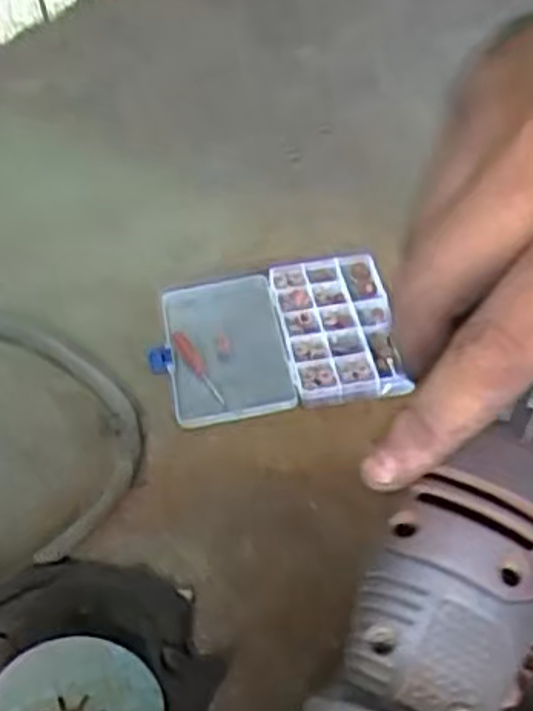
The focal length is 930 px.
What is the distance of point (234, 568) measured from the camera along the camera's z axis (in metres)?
0.638

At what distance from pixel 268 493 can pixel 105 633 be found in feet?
0.540

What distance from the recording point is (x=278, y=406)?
0.752 metres

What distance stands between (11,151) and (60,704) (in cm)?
76.7

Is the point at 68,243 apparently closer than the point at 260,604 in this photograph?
No

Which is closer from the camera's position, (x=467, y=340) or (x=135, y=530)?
(x=467, y=340)

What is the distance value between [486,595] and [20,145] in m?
1.050

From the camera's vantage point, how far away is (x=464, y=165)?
0.223 metres

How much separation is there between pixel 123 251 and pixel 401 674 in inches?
30.93

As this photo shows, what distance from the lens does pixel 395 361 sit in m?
0.752

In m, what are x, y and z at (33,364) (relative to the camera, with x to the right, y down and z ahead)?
(-0.200, 0.009, 0.810)

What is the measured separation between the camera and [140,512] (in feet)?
2.230

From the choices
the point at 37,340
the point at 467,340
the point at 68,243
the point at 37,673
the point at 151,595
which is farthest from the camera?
the point at 68,243

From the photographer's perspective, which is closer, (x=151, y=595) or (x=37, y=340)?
(x=151, y=595)

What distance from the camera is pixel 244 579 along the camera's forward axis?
0.631m

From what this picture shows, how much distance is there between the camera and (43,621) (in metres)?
0.602

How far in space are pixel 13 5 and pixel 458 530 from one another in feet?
4.343

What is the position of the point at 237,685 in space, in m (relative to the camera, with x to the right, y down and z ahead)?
(-0.019, 0.211, 0.576)

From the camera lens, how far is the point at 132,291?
91.1cm

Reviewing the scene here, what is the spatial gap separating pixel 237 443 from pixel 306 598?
0.507 feet

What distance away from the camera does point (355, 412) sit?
74.7 cm

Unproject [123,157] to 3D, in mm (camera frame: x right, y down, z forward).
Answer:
(-163, -226, 1106)

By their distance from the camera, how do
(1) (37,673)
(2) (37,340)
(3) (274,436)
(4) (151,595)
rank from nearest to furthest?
(1) (37,673), (4) (151,595), (3) (274,436), (2) (37,340)
